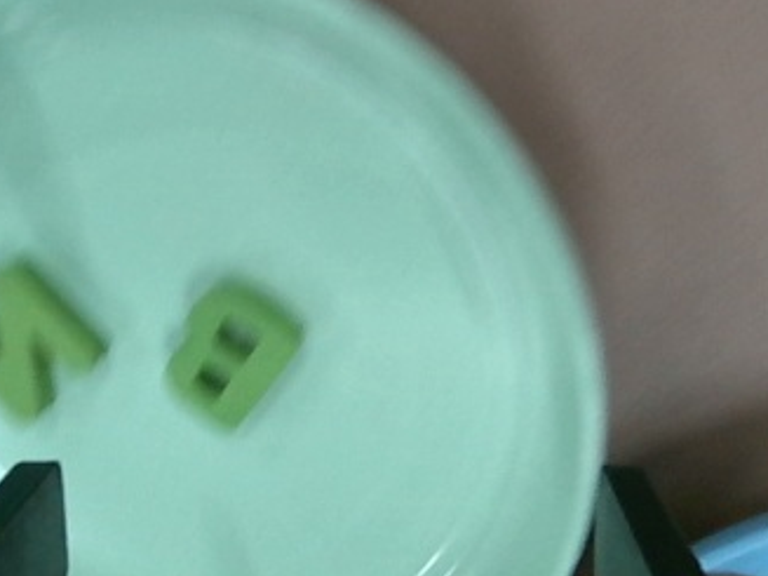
Guess how far the pale green glossy round plate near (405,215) is from the lens.
[1] 19.7cm
[2] 62.9cm
[3] 35.2cm
[1]
Where is the pale green glossy round plate left-right relative to the gripper fingers, and how far?
Right 1.4cm.
My hand camera: how far up or down to the pale green glossy round plate from my aim?
[1] up 5.0cm
[2] down 5.0cm
[1]
